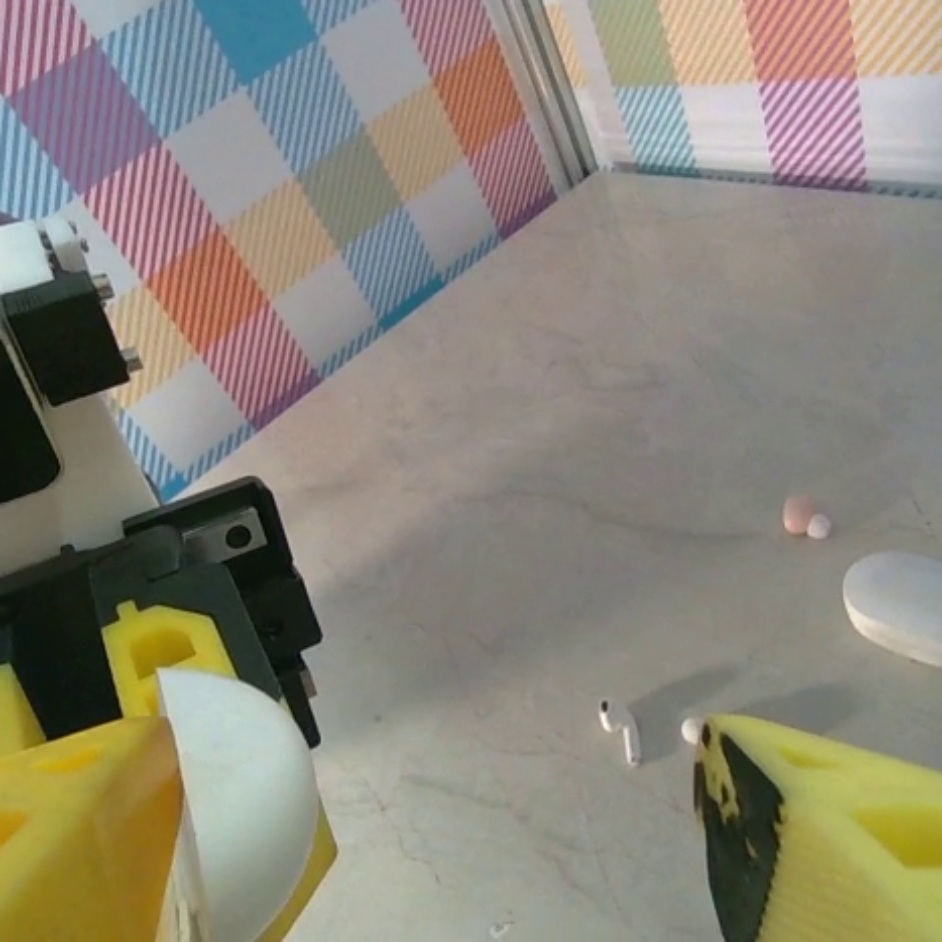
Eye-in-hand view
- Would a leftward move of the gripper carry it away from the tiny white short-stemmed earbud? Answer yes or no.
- Yes.
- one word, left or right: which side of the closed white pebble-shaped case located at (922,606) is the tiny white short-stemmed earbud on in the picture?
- Left.
